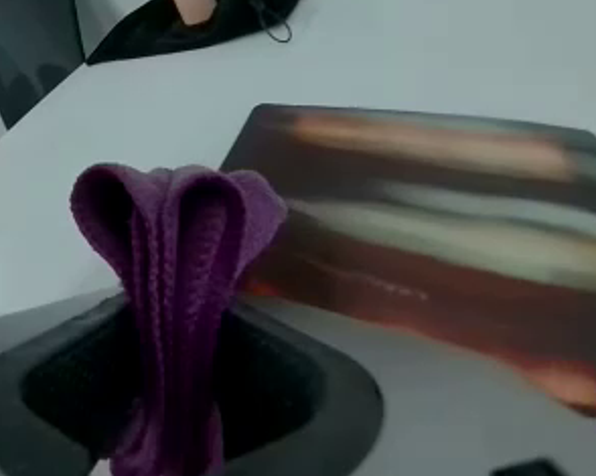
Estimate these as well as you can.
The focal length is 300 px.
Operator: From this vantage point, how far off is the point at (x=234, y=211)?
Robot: 9.6 cm
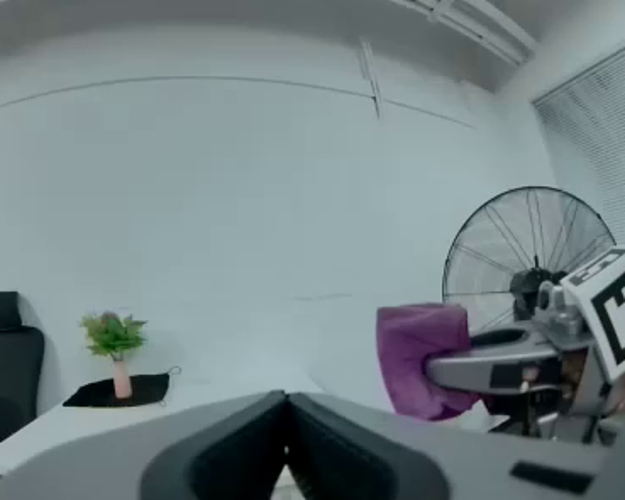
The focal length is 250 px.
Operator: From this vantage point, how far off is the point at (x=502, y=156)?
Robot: 174.4 cm
